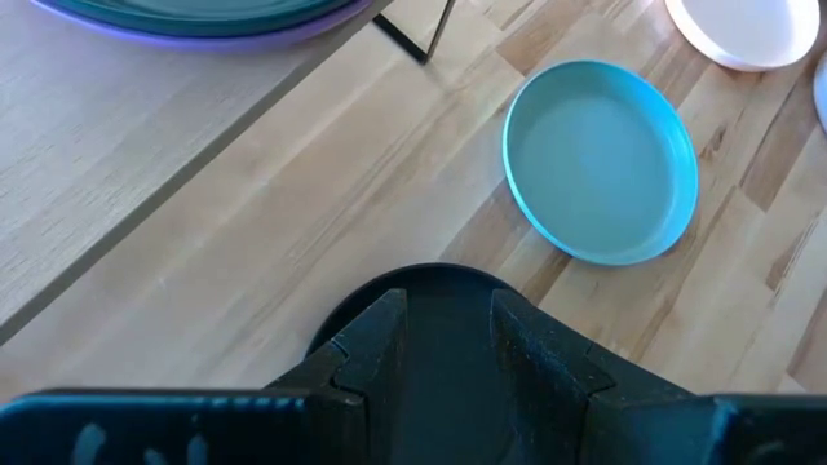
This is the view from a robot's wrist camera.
**Question:** Which side should I shove the purple plate at pixel (282, 38) from, right or left, so it slides out of the frame across the more distant side edge?
**Answer:** left

**Question:** Which way should the gripper drift, left or right, to steer clear of the purple plate at pixel (282, 38)?
**Answer:** right

